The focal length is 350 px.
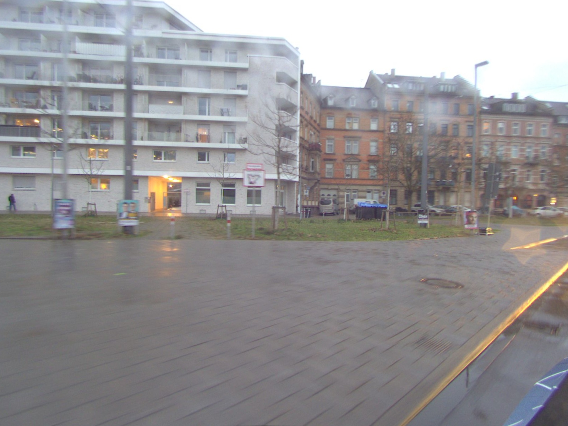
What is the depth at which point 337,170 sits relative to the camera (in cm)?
5479

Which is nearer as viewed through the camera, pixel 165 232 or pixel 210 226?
pixel 165 232

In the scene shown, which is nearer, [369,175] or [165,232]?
[165,232]

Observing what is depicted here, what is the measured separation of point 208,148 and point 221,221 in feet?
55.9

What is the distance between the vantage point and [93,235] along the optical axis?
38.3ft

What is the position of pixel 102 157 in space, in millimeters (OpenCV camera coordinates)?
(-18970, -5621, 35792)

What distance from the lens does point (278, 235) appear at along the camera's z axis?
13.9m

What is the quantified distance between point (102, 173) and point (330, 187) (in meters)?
32.3

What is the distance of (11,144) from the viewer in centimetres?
3436

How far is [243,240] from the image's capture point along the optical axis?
11522mm

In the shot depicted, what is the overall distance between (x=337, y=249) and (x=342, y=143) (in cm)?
4648

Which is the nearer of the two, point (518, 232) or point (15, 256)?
point (15, 256)

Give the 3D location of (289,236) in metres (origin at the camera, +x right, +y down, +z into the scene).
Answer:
(0.21, 0.85, 13.43)

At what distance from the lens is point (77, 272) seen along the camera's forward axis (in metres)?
6.19

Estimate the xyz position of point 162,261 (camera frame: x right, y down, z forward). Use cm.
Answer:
(-262, 101, 749)

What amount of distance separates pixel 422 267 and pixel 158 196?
125ft

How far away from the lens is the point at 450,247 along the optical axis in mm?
11916

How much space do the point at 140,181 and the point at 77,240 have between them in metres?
27.8

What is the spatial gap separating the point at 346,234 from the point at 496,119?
182 ft

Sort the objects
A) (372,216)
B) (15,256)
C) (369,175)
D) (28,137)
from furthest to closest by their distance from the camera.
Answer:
(369,175)
(28,137)
(372,216)
(15,256)

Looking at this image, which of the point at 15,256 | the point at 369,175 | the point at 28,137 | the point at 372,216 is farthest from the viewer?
the point at 369,175

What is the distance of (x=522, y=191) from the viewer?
5994 cm

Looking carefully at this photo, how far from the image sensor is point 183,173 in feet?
120
